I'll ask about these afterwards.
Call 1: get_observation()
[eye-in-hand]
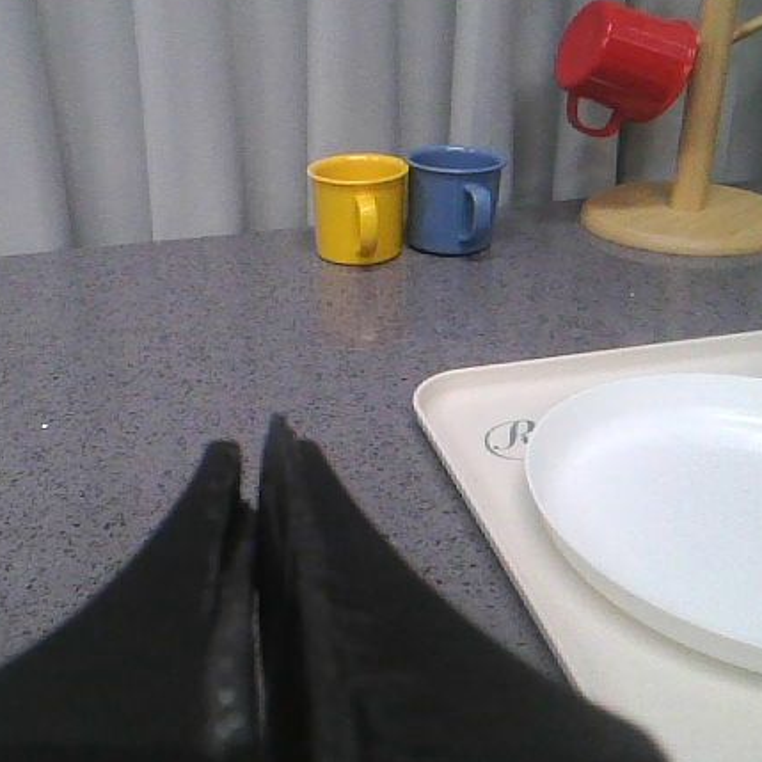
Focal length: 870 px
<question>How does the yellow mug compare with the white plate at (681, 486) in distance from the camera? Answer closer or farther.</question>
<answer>Farther.</answer>
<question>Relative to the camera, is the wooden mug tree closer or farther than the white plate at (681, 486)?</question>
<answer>Farther.</answer>
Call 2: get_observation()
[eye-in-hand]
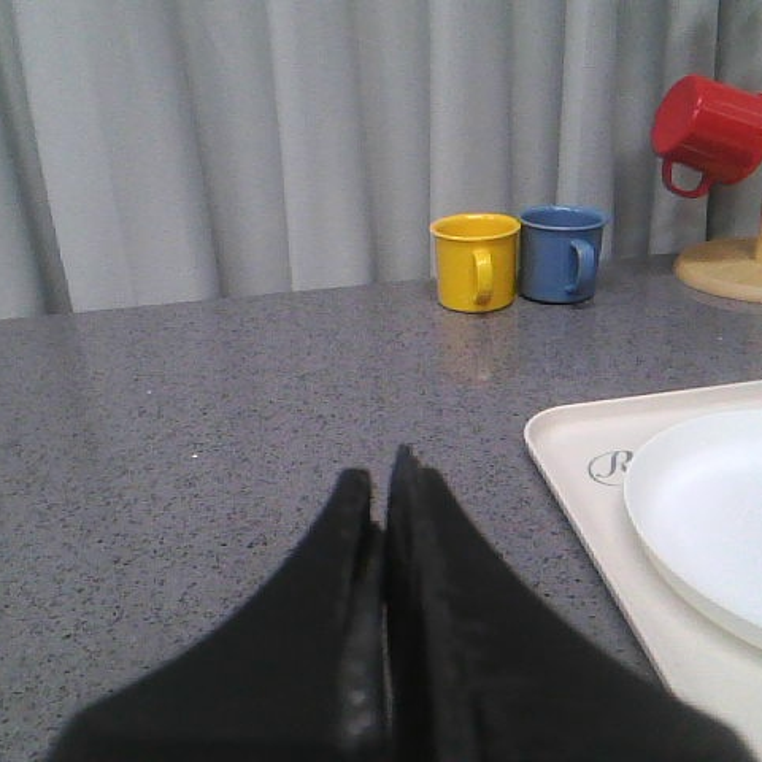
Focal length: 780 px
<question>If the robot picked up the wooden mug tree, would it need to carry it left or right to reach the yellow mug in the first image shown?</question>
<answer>Left.</answer>
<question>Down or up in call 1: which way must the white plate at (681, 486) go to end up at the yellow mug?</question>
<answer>Up.</answer>
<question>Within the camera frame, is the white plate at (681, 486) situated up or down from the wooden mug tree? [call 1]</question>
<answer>Down.</answer>
